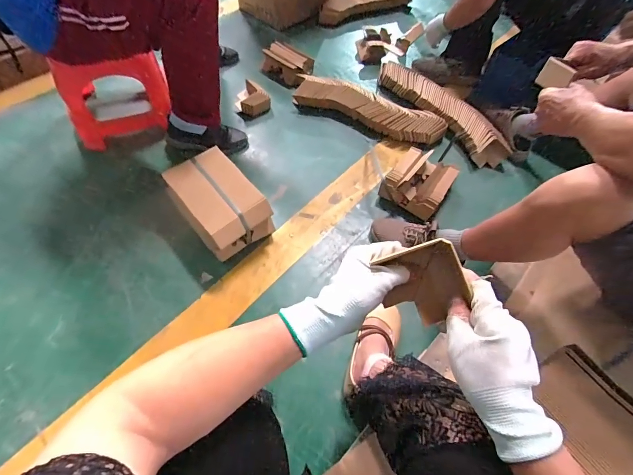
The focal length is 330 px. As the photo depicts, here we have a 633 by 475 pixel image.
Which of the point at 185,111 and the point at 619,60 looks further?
the point at 185,111

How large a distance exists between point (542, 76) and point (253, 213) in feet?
2.208

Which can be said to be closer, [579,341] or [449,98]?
[579,341]

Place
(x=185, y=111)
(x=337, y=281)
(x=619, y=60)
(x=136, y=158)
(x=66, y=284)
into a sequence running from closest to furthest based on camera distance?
(x=337, y=281), (x=619, y=60), (x=66, y=284), (x=185, y=111), (x=136, y=158)

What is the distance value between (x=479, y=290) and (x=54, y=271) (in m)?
0.941

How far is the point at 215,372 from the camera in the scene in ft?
0.911

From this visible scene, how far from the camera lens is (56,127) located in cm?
109.5

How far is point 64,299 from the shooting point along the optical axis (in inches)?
30.75

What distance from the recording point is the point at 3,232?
33.57 inches

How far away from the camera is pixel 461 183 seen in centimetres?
111.3

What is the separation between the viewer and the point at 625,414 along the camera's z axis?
527 millimetres

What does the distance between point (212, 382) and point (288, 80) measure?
49.33 inches

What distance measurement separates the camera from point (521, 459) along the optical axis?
265 millimetres

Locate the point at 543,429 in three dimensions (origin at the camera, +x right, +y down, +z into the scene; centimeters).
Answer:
(18.7, 15.8, 27.4)

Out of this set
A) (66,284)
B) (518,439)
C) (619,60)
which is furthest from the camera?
(66,284)

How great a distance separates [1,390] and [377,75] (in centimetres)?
148.5

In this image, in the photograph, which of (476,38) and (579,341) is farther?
(476,38)

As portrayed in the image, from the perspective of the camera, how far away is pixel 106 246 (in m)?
0.873

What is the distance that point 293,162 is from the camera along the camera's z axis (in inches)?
43.11

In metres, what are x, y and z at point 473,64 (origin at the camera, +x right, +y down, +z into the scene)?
(0.615, -0.680, 1.309)

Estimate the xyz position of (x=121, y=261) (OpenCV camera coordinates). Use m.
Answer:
(-0.496, 0.060, 0.853)

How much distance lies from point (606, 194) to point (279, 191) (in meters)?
0.767

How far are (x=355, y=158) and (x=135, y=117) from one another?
706mm
